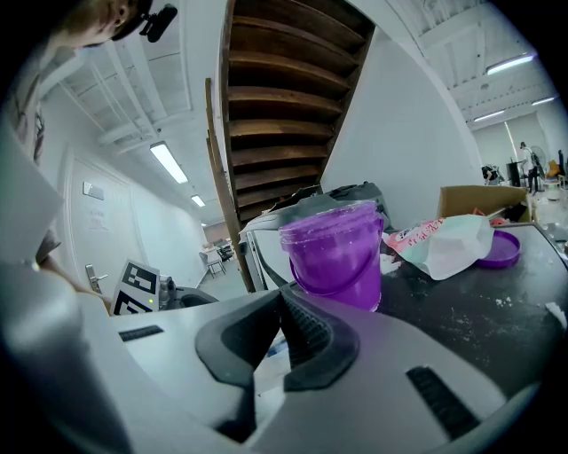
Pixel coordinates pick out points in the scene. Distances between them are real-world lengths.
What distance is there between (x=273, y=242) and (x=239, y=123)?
1.04 meters

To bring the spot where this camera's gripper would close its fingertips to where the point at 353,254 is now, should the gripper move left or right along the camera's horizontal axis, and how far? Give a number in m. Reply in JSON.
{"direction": "right", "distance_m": 0.091}

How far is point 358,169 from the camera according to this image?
130.1cm

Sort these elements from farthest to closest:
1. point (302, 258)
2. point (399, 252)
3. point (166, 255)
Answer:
point (166, 255), point (399, 252), point (302, 258)

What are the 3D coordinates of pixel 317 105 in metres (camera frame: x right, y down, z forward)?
(0.299, -1.130, 0.983)

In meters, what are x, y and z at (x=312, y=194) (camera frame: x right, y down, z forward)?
(0.137, -0.154, 0.650)

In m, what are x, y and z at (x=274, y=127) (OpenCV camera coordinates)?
(-0.096, -0.892, 1.051)

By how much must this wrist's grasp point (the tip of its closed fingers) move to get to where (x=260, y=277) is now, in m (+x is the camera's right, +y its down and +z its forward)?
(-0.139, 0.251, 0.642)

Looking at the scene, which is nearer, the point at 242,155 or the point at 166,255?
the point at 242,155

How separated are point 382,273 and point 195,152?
9.161ft

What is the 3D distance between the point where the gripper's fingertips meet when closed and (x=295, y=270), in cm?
12.3

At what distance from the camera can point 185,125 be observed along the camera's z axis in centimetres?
127.6

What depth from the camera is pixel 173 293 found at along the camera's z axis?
0.581 ft

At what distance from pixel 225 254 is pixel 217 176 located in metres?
3.05

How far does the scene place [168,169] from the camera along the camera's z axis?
5.174 feet

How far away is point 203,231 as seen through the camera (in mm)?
3901

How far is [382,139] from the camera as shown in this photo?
0.96m

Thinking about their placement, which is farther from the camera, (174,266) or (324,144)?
(174,266)

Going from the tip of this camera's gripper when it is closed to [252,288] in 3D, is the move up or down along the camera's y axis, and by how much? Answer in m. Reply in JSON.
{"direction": "down", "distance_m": 0.755}

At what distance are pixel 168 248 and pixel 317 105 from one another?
10.762ft

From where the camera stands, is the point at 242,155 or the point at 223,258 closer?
the point at 242,155

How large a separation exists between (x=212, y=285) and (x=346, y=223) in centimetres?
356.7

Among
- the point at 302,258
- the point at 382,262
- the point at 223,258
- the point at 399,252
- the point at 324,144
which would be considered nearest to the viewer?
the point at 302,258

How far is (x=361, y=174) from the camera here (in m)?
1.28

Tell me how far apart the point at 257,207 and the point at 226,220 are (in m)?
0.47

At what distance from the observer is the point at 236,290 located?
2382 mm

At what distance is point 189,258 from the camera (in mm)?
2906
